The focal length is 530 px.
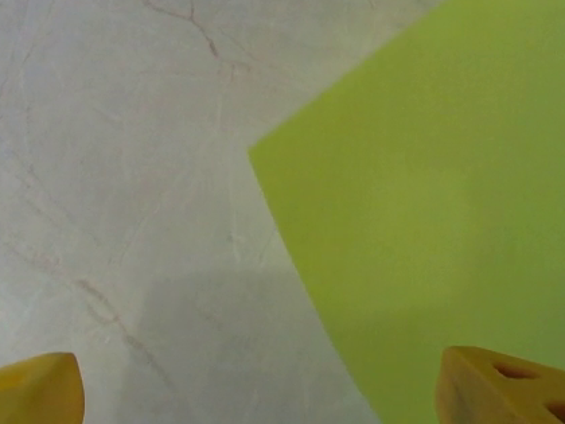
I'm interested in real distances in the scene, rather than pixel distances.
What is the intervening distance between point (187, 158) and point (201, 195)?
1.0cm

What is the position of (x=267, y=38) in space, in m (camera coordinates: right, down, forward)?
(-0.004, -0.045, 0.134)

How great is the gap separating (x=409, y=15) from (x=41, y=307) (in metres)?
0.120

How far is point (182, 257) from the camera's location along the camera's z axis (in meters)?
0.130

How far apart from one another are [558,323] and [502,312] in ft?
0.053

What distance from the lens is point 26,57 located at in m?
0.127

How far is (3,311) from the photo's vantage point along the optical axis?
12.5cm

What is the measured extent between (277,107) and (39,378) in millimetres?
84

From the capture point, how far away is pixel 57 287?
12.7cm

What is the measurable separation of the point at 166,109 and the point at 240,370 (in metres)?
0.067

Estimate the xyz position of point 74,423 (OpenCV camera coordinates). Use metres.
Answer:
(-0.036, 0.037, 0.092)

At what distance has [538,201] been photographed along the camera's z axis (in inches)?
5.05

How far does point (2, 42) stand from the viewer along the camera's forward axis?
0.414ft

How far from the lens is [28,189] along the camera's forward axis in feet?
0.414

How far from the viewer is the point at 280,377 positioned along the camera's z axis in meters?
0.132

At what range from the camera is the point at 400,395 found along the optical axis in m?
0.130

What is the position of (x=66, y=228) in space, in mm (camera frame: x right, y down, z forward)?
(-53, 4, 127)

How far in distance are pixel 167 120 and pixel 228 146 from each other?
0.017m
